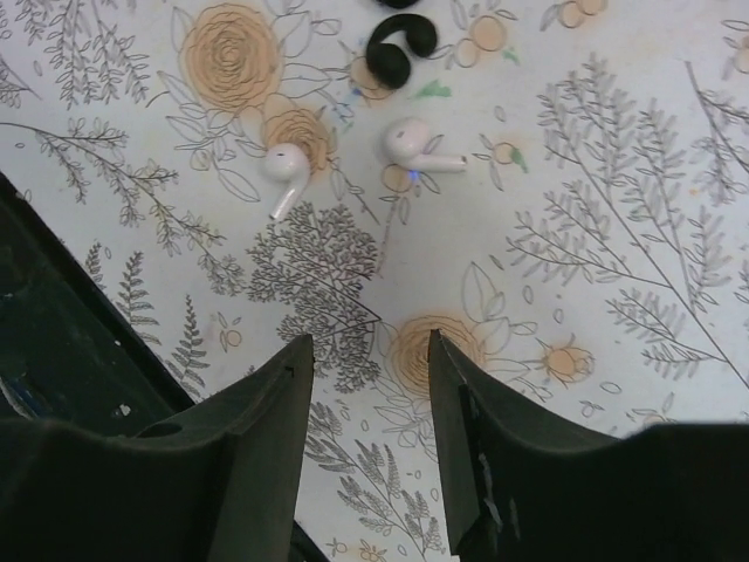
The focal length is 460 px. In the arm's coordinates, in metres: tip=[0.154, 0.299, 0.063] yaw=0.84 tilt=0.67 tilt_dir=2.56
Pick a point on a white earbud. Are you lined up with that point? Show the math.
White earbud: pixel (406, 137)
Where the gripper would land if lowered straight down: (385, 307)
Error right in the picture ≈ 0.009 m
Error up in the picture ≈ 0.068 m
Picture right, in the arm's axes = (cos(yaw), sin(yaw)) = (cos(0.84), sin(0.84)) = (0.667, 0.745)
Picture up, in the arm's axes = (-sin(yaw), cos(yaw)) = (-0.745, 0.667)
Move = error right · picture right + error up · picture up = 0.009 · (0.667, 0.745) + 0.068 · (-0.745, 0.667) = (-0.045, 0.052) m
Target = tip + move = (0.154, 0.299) + (-0.045, 0.052) = (0.109, 0.351) m
Length of the move = √((-0.045)² + 0.052²) = 0.069 m
Lined up (within 0.02 m)? 0.069 ≥ 0.02, so no
